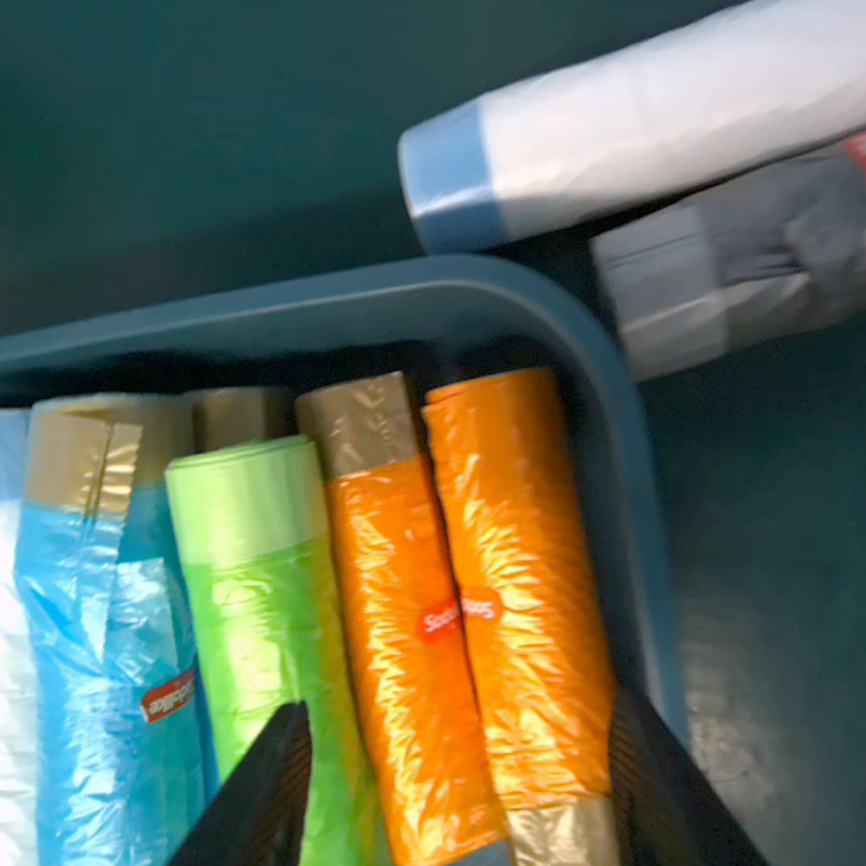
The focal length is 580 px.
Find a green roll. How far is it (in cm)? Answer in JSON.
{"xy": [249, 502], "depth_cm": 17.6}
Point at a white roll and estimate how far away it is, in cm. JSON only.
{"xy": [645, 122], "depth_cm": 18.1}
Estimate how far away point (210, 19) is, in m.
0.269
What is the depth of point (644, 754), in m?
0.081
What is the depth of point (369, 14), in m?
0.247
